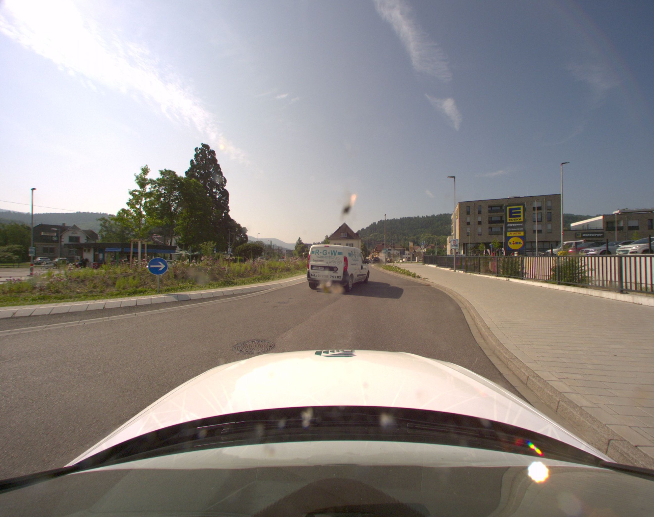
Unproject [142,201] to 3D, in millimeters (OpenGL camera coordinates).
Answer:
(-11561, 3383, -14975)

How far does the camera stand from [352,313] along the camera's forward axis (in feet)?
20.7

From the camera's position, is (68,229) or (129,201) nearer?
(129,201)

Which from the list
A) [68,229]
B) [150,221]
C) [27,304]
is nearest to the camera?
[27,304]

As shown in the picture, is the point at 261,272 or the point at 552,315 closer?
the point at 552,315

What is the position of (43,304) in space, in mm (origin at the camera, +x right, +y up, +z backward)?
(-8292, -1352, -7041)

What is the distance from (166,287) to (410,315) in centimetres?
966

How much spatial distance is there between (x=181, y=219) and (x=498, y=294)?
62151mm

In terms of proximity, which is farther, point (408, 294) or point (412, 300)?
point (408, 294)

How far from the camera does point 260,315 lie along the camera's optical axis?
6.19m

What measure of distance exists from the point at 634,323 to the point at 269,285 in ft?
33.4

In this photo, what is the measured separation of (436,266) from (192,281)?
24372mm

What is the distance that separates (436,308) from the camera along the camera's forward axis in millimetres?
6958

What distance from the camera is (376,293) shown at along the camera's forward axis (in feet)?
30.6

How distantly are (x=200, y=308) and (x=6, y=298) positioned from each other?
794 centimetres

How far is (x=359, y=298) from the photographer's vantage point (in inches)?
327

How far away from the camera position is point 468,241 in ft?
235

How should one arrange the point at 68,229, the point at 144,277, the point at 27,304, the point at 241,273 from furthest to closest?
the point at 68,229 → the point at 241,273 → the point at 144,277 → the point at 27,304

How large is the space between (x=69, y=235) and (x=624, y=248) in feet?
366

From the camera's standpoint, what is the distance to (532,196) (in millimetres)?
65908

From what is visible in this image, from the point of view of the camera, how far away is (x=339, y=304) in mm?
7404

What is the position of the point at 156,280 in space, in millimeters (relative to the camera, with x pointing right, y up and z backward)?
(-7531, -991, -10502)

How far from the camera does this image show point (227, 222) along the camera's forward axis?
58.6 m
